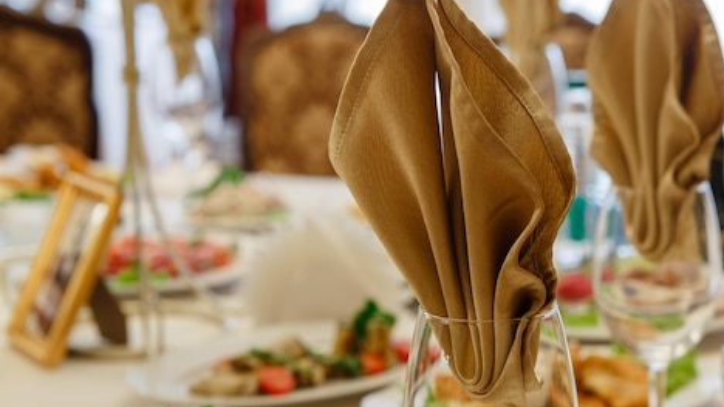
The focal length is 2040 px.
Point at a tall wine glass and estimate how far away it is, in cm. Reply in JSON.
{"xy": [655, 313], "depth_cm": 138.1}
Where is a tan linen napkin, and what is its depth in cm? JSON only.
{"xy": [457, 180], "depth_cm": 110.7}
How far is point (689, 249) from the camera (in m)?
1.382
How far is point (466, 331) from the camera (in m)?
1.105
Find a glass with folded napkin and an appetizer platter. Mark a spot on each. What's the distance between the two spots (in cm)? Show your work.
Glass with folded napkin: at (656, 178), depth ≈ 138.5 cm
Appetizer platter: at (282, 364), depth ≈ 164.3 cm
Difference across the image ≈ 31.5 cm
Depth difference = 164.3 - 138.5 = 25.8 cm
Total distance = sqrt(difference across the image^2 + depth difference^2) = sqrt(31.5^2 + 25.8^2) = 40.7 cm
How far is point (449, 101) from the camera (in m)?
1.090
